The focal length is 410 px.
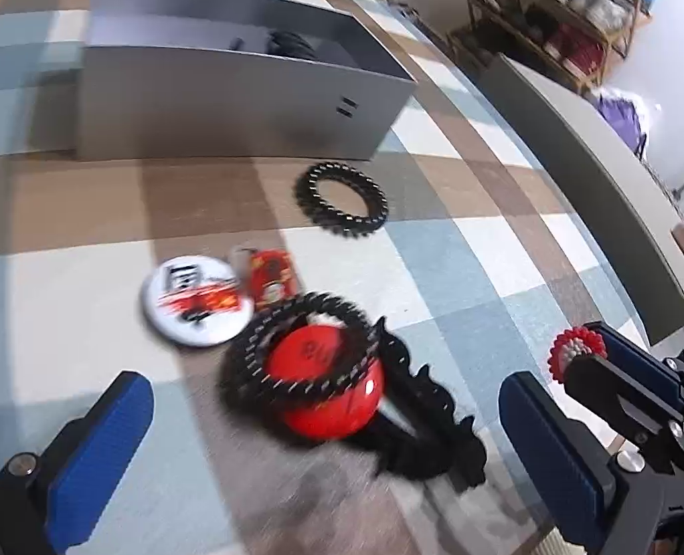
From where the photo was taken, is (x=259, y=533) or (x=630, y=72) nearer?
(x=259, y=533)

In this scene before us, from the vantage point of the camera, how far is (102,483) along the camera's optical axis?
0.239 feet

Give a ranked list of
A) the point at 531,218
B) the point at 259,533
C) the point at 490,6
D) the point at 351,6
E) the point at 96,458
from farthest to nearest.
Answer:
1. the point at 490,6
2. the point at 351,6
3. the point at 531,218
4. the point at 259,533
5. the point at 96,458

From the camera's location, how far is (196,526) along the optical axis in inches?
4.42

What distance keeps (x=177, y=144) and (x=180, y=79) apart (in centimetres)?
4.0

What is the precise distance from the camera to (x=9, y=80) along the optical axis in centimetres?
16.9

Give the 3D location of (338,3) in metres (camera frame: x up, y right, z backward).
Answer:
(0.368, -0.001, -0.465)

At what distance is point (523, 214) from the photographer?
329 millimetres

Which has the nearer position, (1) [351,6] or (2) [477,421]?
(2) [477,421]

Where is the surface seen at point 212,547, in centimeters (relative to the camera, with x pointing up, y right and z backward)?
(-9.0, -4.2, -11.0)

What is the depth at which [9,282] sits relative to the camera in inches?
4.83

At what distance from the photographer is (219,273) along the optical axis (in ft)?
0.541

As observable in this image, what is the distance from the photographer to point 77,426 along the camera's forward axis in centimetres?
7.5

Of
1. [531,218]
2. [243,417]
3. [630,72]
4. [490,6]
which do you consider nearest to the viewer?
[243,417]

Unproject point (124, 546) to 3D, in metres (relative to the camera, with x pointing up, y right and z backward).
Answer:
(-0.087, -0.068, -0.097)

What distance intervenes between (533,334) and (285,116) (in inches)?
7.85

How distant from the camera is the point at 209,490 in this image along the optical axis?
122 millimetres

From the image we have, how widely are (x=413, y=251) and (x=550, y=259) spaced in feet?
0.490

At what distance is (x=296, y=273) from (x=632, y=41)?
1667mm

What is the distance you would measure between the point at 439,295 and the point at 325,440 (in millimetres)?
109

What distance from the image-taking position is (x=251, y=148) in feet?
0.702

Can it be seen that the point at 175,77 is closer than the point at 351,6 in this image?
Yes

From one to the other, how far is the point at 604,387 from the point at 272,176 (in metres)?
0.189
